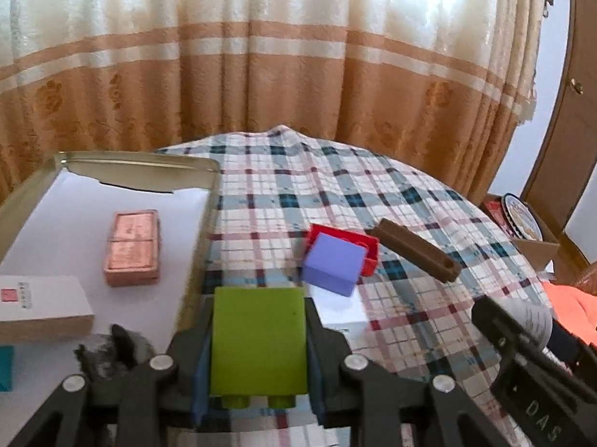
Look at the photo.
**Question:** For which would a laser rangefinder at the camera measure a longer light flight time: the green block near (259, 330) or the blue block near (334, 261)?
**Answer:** the blue block

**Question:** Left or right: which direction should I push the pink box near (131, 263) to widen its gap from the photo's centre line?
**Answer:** left

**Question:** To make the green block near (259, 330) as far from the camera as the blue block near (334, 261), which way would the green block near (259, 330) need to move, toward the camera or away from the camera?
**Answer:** away from the camera

